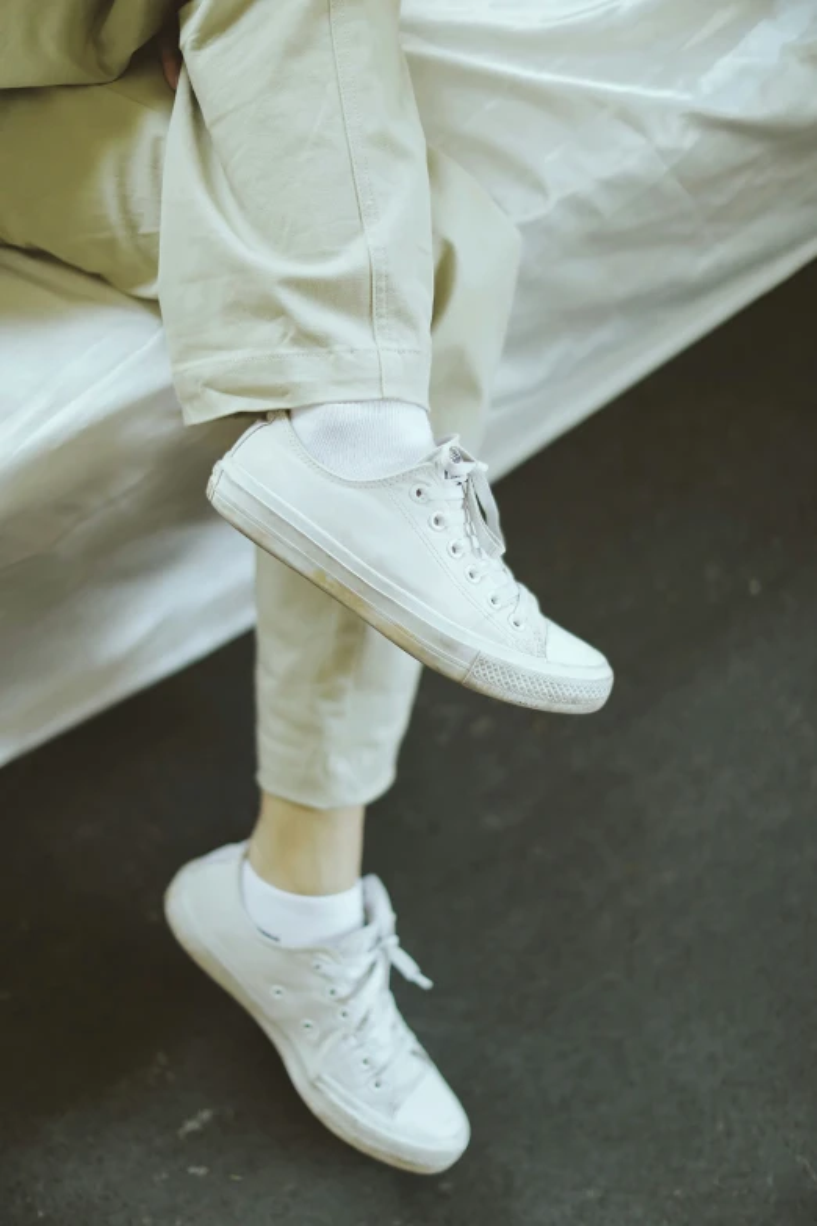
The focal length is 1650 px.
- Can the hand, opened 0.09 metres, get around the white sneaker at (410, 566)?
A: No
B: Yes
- A
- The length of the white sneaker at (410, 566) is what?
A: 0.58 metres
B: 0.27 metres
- B
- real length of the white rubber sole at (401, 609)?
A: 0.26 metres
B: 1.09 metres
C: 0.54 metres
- A
